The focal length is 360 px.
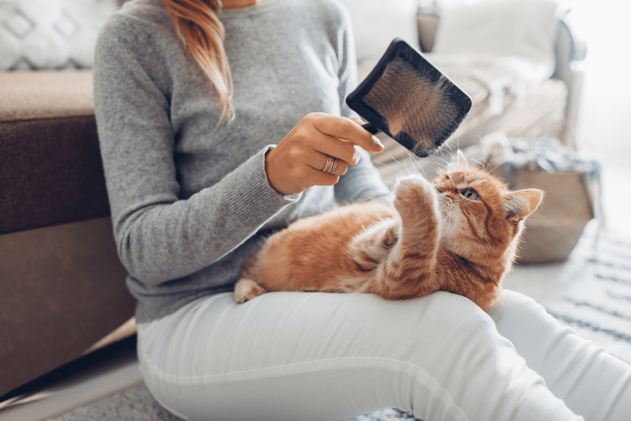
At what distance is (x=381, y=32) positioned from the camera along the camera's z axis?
95.7 inches

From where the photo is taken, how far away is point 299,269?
0.72m

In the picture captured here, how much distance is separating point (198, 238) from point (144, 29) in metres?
0.44

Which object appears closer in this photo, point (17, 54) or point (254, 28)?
point (254, 28)

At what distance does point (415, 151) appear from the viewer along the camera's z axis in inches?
20.6

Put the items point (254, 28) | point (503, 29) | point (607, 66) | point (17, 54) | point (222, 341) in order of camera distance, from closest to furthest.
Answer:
point (222, 341), point (254, 28), point (17, 54), point (503, 29), point (607, 66)

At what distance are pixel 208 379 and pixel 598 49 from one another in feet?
13.5

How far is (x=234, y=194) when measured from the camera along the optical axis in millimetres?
581

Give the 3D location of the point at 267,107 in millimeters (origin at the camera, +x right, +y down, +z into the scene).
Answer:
(-103, -220, 763)

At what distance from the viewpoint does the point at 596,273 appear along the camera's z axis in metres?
1.51

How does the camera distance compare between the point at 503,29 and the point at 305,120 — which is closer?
the point at 305,120

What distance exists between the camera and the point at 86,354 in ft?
3.18

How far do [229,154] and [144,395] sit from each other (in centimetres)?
63

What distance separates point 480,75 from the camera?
1.79m

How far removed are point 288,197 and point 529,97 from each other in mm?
2175

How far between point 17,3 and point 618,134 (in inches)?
184

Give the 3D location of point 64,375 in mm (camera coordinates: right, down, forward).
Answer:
(-667, 440, 953)

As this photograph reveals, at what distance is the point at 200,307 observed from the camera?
72 cm

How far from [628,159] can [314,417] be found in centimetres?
435

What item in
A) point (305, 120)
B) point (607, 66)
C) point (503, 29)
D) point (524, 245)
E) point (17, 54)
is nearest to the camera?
point (305, 120)

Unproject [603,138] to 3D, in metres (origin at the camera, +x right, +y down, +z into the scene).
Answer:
(2.90, -0.72, 3.61)

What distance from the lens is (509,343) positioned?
0.52 meters

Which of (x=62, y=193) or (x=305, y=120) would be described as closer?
(x=305, y=120)
